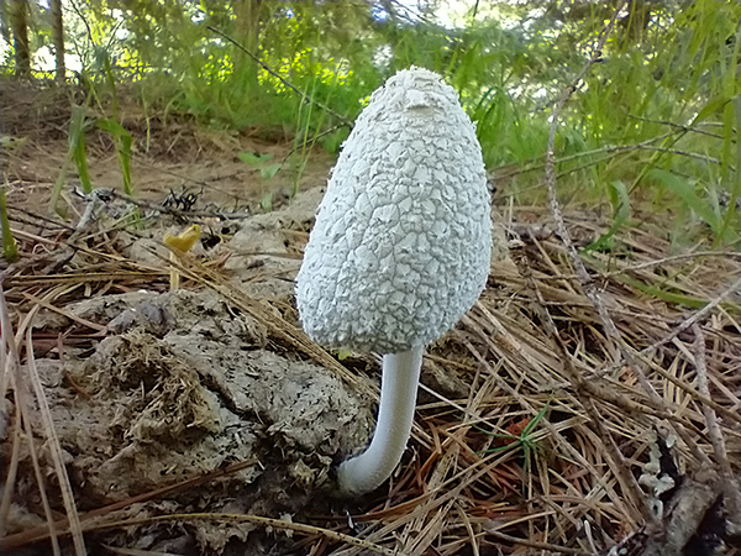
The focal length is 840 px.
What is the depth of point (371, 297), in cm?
19.1
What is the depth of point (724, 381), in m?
0.28
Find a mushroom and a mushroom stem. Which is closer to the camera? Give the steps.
Mushroom: at (397, 248), depth ≈ 18.9 cm
Mushroom stem: at (387, 425), depth ≈ 23.0 cm
Depths: 18.9 < 23.0
Closer to the camera: mushroom
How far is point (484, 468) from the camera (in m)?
0.25
